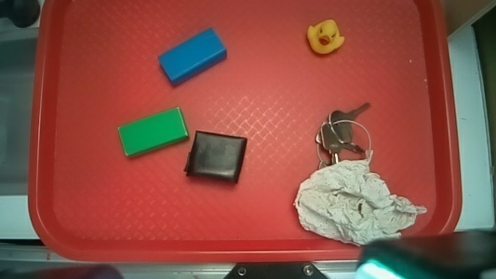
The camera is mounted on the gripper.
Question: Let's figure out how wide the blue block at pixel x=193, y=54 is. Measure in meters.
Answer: 0.032

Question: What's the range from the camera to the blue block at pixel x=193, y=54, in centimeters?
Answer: 28.8

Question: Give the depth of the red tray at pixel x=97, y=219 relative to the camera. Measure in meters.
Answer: 0.285

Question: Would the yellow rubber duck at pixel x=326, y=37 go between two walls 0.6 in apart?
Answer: nope

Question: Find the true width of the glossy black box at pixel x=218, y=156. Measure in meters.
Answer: 0.047

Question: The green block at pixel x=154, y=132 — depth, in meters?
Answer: 0.281

